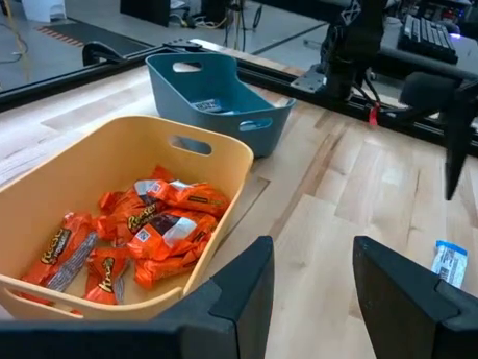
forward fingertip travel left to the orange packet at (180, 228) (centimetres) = 15.3
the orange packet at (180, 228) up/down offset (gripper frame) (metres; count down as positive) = 0.067
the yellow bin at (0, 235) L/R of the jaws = left
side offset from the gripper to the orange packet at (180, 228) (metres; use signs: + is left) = 0.096
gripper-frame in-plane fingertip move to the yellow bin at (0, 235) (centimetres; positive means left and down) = (20.1, 4.9)
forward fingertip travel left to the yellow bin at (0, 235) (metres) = 0.103
